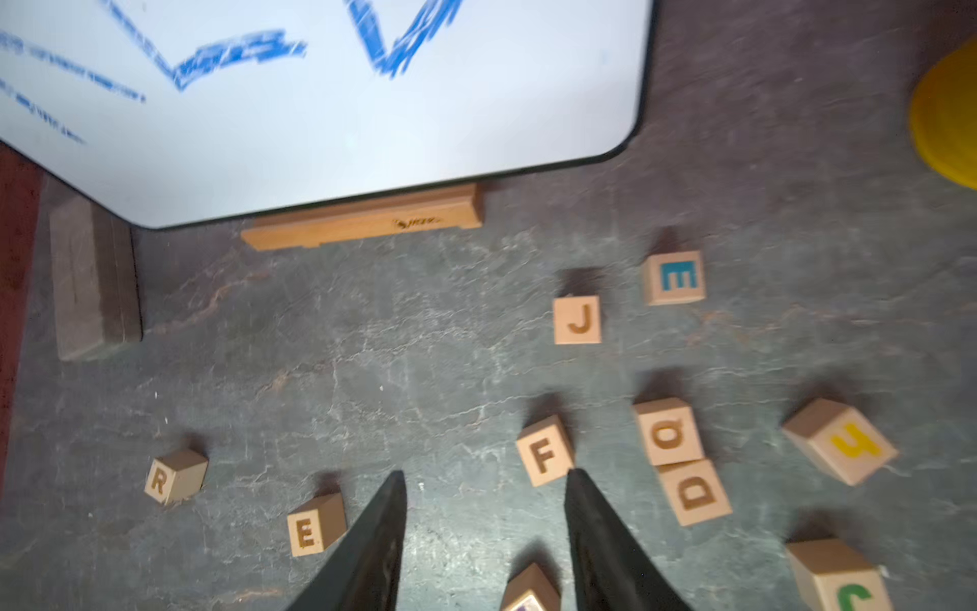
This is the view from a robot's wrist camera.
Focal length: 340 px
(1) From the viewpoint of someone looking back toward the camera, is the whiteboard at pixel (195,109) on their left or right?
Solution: Right.
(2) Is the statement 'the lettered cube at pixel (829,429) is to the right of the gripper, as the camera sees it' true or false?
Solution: True.
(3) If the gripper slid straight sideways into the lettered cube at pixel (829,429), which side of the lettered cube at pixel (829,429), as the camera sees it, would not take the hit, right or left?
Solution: Right.
